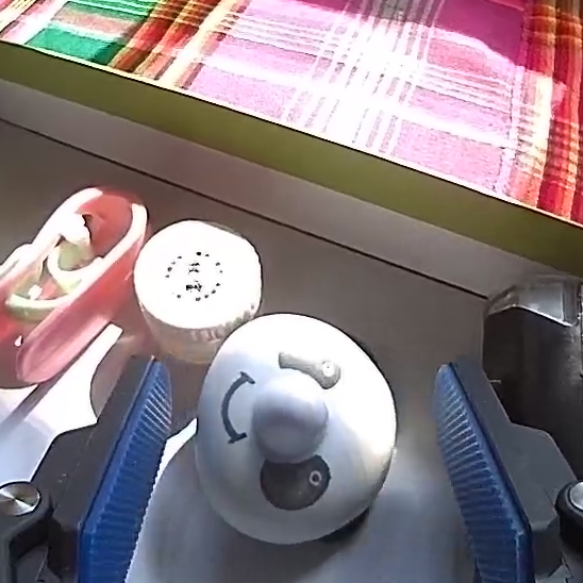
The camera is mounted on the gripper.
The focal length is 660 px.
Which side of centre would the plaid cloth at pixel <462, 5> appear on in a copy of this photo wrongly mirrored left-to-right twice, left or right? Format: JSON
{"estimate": "right"}

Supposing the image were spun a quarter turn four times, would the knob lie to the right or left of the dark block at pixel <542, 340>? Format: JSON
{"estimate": "left"}

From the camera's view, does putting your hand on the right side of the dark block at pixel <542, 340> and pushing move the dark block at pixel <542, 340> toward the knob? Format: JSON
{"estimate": "yes"}

